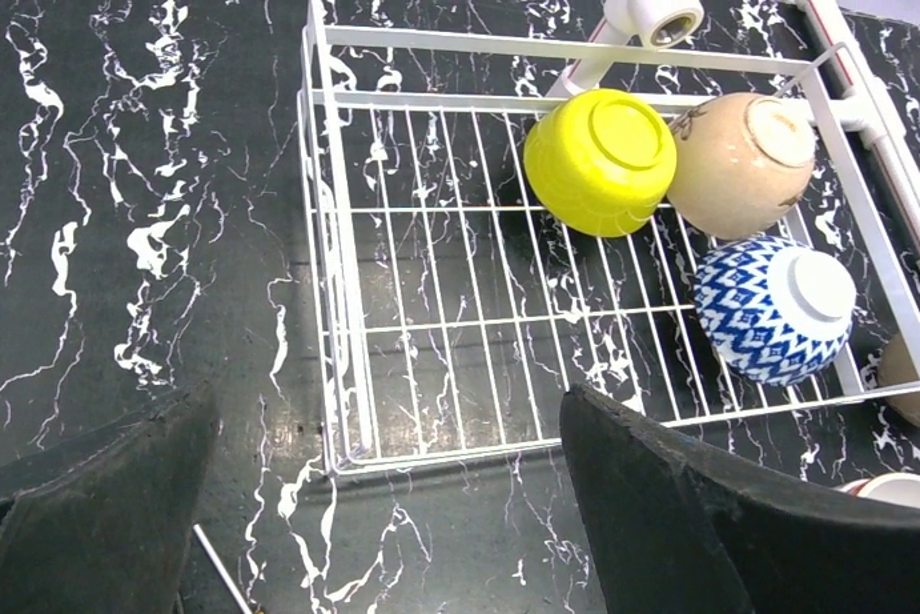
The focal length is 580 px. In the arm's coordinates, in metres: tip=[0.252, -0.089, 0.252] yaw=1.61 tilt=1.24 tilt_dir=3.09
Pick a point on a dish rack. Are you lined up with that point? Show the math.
Dish rack: pixel (483, 307)
Going straight down, the gripper lands at: (302, 477)
Gap right in the image: about 0.129 m
Gap up in the image: about 0.128 m
Image right, in the arm's axes = (cos(yaw), sin(yaw)) = (cos(1.61), sin(1.61)) = (-0.039, 0.999)
Image up, in the arm's axes = (-sin(yaw), cos(yaw)) = (-0.999, -0.039)
Move = gap right * image right + gap up * image up = 0.129 * (-0.039, 0.999) + 0.128 * (-0.999, -0.039) = (-0.133, 0.124) m
Goal = tip + move = (0.252, -0.089) + (-0.133, 0.124) = (0.119, 0.035) m
Distance to move = sqrt((-0.133)^2 + 0.124^2) = 0.182 m
Lined up (within 0.02 m)? 0.182 >= 0.02, so no
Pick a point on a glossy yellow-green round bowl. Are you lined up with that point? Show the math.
Glossy yellow-green round bowl: pixel (601, 156)
Going straight down, the gripper lands at: (302, 477)
Gap right in the image: about 0.179 m
Gap up in the image: about 0.205 m
Image right, in the arm's axes = (cos(yaw), sin(yaw)) = (cos(1.61), sin(1.61)) = (-0.039, 0.999)
Image up, in the arm's axes = (-sin(yaw), cos(yaw)) = (-0.999, -0.039)
Move = gap right * image right + gap up * image up = 0.179 * (-0.039, 0.999) + 0.205 * (-0.999, -0.039) = (-0.212, 0.171) m
Goal = tip + move = (0.252, -0.089) + (-0.212, 0.171) = (0.040, 0.082) m
Distance to move = sqrt((-0.212)^2 + 0.171^2) = 0.272 m
Lined up (within 0.02 m)? 0.272 >= 0.02, so no
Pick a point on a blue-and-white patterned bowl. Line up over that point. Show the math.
Blue-and-white patterned bowl: pixel (774, 287)
Going straight down, the gripper lands at: (302, 477)
Gap right in the image: about 0.303 m
Gap up in the image: about 0.123 m
Image right, in the arm's axes = (cos(yaw), sin(yaw)) = (cos(1.61), sin(1.61)) = (-0.039, 0.999)
Image up, in the arm's axes = (-sin(yaw), cos(yaw)) = (-0.999, -0.039)
Move = gap right * image right + gap up * image up = 0.303 * (-0.039, 0.999) + 0.123 * (-0.999, -0.039) = (-0.135, 0.298) m
Goal = tip + move = (0.252, -0.089) + (-0.135, 0.298) = (0.117, 0.209) m
Distance to move = sqrt((-0.135)^2 + 0.298^2) = 0.327 m
Lined up before moving (within 0.02 m)? 0.327 >= 0.02, so no
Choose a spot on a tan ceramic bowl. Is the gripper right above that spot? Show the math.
Tan ceramic bowl: pixel (742, 139)
Going straight down, the gripper lands at: (302, 477)
Gap right in the image: about 0.288 m
Gap up in the image: about 0.230 m
Image right, in the arm's axes = (cos(yaw), sin(yaw)) = (cos(1.61), sin(1.61)) = (-0.039, 0.999)
Image up, in the arm's axes = (-sin(yaw), cos(yaw)) = (-0.999, -0.039)
Move = gap right * image right + gap up * image up = 0.288 * (-0.039, 0.999) + 0.230 * (-0.999, -0.039) = (-0.241, 0.279) m
Goal = tip + move = (0.252, -0.089) + (-0.241, 0.279) = (0.011, 0.190) m
Distance to move = sqrt((-0.241)^2 + 0.279^2) = 0.369 m
Lined up (within 0.02 m)? 0.369 >= 0.02, so no
